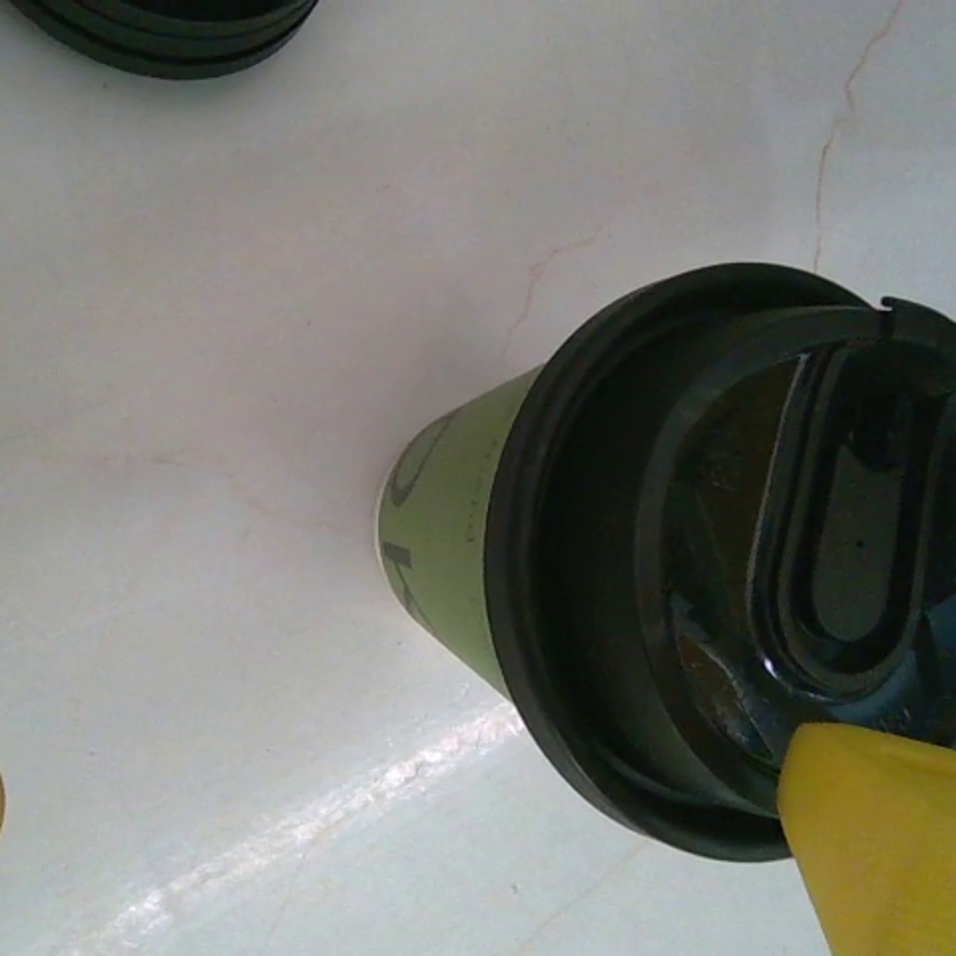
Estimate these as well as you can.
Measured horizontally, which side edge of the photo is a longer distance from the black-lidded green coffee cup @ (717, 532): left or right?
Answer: left
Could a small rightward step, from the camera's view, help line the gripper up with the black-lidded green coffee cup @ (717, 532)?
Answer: yes
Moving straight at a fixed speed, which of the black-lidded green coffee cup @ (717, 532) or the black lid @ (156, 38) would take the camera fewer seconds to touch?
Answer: the black-lidded green coffee cup
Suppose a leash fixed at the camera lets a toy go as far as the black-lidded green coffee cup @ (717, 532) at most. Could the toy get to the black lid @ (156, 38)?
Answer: no
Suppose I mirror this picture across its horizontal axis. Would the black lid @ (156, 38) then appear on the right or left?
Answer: left
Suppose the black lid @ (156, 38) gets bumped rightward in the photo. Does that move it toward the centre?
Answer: yes
